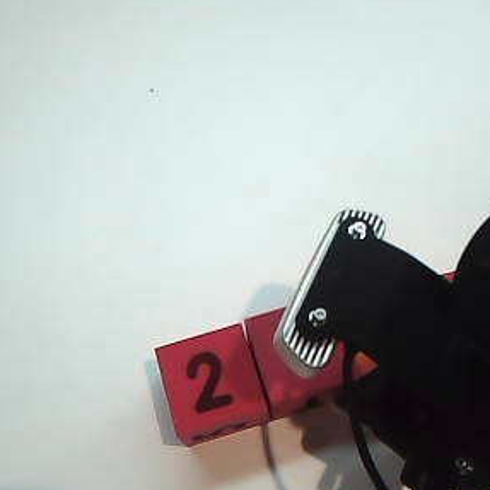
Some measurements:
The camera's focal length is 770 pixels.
Q1. To grab the pinkish-red block seen at 289,390 from the side while staying clear of the red block seen at 209,373, approach from its right or left side, camera's view?
A1. right

Q2. Is pulling the pinkish-red block seen at 289,390 to the left in the photo a way to move it away from the red block seen at 209,373?
A2. no

